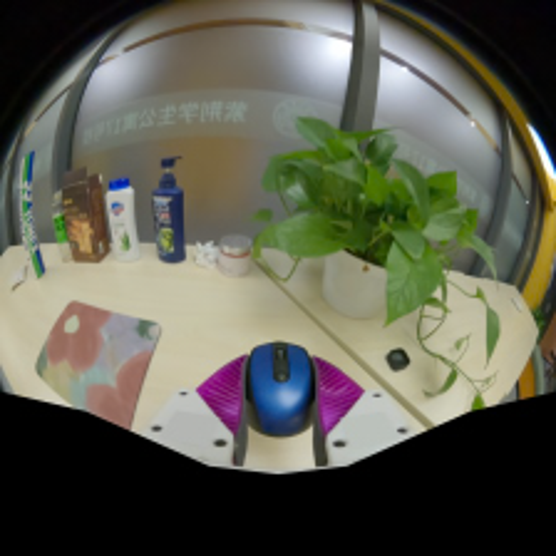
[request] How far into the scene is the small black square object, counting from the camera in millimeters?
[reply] About 308 millimetres.
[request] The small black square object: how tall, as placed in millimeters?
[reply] About 21 millimetres.
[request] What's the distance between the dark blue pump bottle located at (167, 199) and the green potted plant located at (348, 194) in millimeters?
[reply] About 341 millimetres.
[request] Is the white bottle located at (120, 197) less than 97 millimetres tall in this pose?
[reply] No.
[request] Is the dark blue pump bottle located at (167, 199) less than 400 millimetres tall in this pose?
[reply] Yes.
